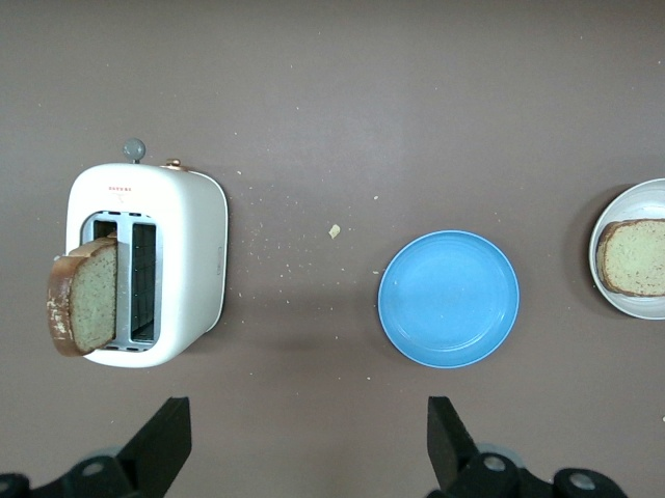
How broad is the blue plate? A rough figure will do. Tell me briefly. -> I'd say 199 mm.
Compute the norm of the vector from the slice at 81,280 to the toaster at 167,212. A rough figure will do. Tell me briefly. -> That's roughly 103 mm.
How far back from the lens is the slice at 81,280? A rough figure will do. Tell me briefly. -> About 369 mm from the camera.
